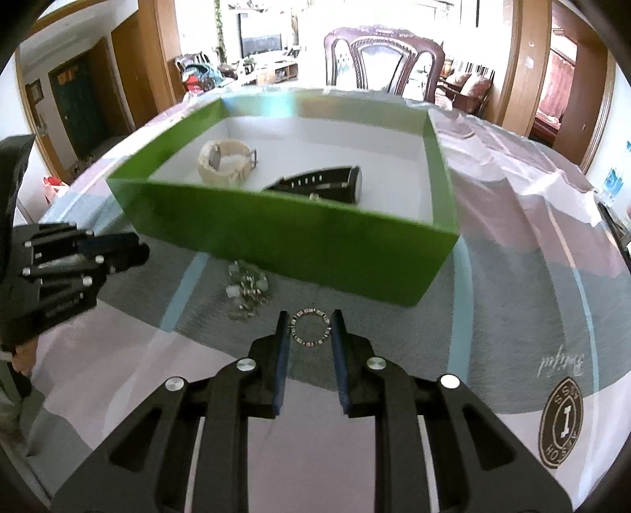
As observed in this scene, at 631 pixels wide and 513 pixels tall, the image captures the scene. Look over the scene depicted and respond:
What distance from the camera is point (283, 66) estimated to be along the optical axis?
330.8 centimetres

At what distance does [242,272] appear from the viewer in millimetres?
173

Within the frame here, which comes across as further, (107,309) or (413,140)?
(413,140)

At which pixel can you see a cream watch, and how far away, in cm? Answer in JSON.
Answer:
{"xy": [226, 161], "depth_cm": 26.8}

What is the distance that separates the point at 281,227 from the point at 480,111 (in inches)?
101.73

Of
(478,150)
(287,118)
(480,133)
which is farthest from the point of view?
(480,133)

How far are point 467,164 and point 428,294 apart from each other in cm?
23.7

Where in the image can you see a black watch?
[327, 182]

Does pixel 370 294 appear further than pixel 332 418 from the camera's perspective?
Yes

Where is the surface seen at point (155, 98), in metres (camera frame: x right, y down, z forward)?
(-2.186, -2.217, 2.326)

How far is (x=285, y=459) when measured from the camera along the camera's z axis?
3.83 inches

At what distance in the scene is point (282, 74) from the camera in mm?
3458

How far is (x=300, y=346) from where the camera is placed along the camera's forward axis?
141 mm

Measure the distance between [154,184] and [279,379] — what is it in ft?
0.467

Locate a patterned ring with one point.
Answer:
[310, 328]

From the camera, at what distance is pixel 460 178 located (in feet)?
0.816

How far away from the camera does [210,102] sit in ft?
0.842

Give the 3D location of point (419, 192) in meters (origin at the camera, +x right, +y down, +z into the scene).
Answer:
(0.109, -0.065, 0.224)

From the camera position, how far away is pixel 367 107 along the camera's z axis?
0.235 meters

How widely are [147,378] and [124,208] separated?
0.150 m
